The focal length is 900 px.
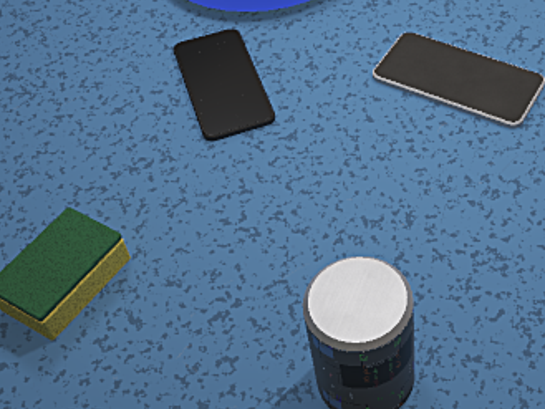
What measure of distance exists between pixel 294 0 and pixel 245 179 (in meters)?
0.238

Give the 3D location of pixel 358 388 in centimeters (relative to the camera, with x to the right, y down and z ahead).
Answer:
(5.9, 12.5, 62.0)

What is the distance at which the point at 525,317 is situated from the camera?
697mm

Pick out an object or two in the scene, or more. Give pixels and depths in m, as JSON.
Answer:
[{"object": "sponge", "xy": [58, 272], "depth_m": 0.744}, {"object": "phone", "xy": [222, 85], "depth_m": 0.896}]

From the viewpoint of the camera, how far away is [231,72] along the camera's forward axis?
90.7 centimetres

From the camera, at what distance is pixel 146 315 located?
0.750 m

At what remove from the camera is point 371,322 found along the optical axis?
0.588m

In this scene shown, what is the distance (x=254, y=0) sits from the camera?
38.09 inches

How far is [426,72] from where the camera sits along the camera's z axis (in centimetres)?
87.2

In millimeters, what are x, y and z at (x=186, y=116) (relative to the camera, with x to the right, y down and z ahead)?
(-82, -85, 886)

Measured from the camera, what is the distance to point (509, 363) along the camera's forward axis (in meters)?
0.675

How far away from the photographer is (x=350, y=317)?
0.593m
